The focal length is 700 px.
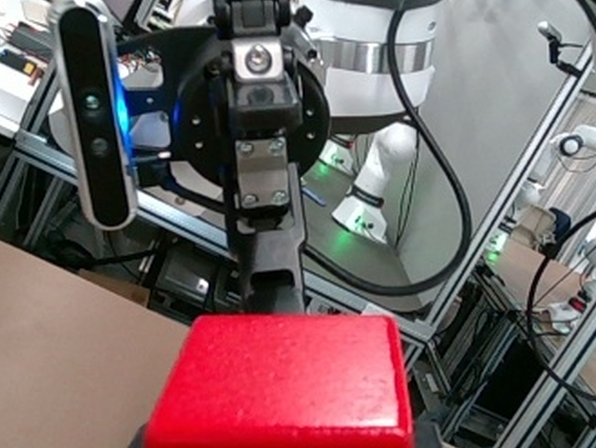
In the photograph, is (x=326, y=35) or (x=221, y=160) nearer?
(x=221, y=160)

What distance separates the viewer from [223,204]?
355 mm

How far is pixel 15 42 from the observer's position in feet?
7.24

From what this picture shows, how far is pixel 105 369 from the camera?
959 mm

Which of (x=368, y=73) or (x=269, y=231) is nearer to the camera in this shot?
(x=269, y=231)

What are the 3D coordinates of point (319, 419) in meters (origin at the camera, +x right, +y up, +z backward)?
(0.004, -0.035, -0.129)

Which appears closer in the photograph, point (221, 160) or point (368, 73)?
point (221, 160)

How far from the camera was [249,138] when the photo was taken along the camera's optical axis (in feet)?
1.04

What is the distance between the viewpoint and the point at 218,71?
314 mm

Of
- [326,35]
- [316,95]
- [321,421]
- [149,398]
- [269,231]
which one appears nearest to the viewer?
[321,421]

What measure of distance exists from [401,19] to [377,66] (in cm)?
3.2

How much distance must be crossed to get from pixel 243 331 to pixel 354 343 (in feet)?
0.09

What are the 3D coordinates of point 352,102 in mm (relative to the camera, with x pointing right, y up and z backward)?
(35, 77, -439)

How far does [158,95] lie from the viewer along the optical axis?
32.7 cm

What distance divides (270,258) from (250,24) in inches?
4.66

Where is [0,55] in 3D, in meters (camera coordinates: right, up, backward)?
(-0.862, 0.492, -2.055)

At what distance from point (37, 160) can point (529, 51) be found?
4.228 feet

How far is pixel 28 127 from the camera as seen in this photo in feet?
5.26

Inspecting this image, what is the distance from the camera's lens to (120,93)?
12.43 inches

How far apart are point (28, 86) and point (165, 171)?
1753 mm

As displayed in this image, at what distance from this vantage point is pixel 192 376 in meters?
0.14

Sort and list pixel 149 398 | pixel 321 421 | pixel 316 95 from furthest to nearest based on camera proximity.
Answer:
pixel 149 398, pixel 316 95, pixel 321 421

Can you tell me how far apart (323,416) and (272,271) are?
0.24 m
